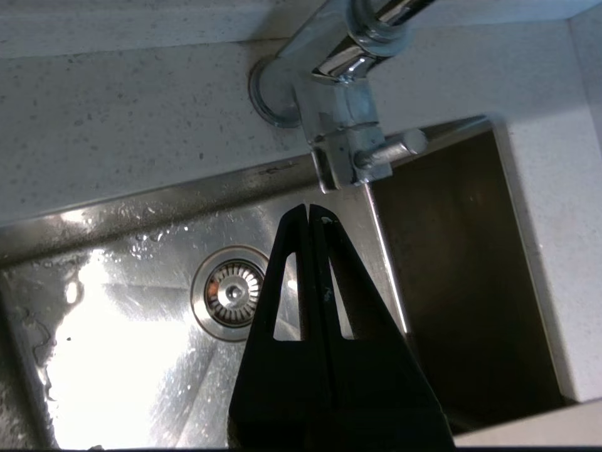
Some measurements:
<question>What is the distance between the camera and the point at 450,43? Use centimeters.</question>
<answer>About 42.7 cm.</answer>
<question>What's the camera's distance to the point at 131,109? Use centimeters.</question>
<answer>About 28.5 cm.</answer>
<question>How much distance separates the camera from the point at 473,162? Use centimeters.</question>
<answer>About 45.3 cm.</answer>
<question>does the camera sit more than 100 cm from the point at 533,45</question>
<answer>No.</answer>
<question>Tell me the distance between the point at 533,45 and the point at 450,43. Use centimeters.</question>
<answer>About 12.3 cm.</answer>
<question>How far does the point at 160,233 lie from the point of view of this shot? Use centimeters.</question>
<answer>About 47.0 cm.</answer>
